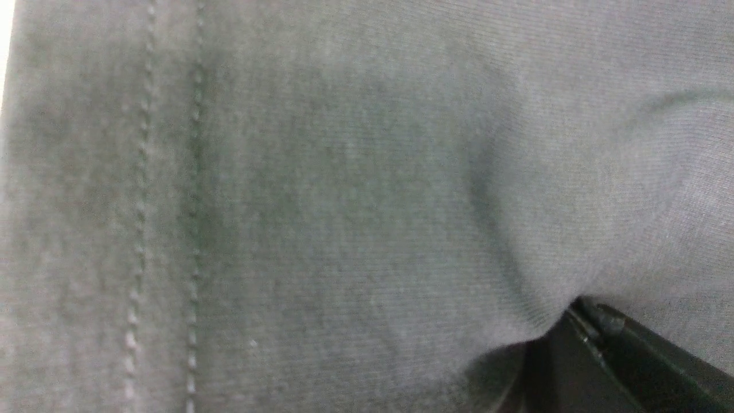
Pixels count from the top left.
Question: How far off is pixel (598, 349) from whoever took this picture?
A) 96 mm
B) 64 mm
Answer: A)

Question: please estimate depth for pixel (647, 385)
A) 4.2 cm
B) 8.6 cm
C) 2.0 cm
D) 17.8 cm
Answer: B)

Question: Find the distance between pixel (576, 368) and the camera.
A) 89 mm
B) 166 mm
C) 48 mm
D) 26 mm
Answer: A)

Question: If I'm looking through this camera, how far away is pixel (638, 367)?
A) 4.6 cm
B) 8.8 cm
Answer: B)

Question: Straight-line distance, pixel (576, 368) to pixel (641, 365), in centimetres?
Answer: 1.2 cm

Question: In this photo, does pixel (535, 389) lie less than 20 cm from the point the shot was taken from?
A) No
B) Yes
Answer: B)

